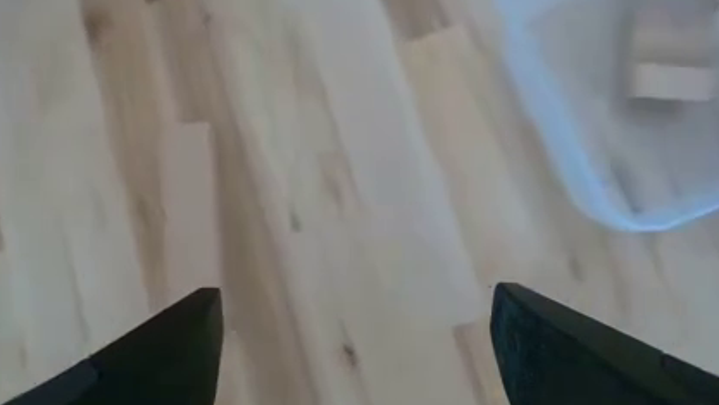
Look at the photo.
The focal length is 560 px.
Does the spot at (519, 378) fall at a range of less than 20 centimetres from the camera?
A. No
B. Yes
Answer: B.
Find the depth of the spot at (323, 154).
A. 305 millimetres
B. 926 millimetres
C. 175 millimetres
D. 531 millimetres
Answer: A.
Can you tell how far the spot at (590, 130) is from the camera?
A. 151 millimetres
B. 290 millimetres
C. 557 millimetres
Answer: B.
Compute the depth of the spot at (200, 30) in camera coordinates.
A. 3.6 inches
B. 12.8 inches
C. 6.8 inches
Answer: B.
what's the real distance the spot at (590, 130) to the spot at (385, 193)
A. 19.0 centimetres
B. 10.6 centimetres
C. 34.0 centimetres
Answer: B.
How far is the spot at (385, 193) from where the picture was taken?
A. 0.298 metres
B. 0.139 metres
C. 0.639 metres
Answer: A.
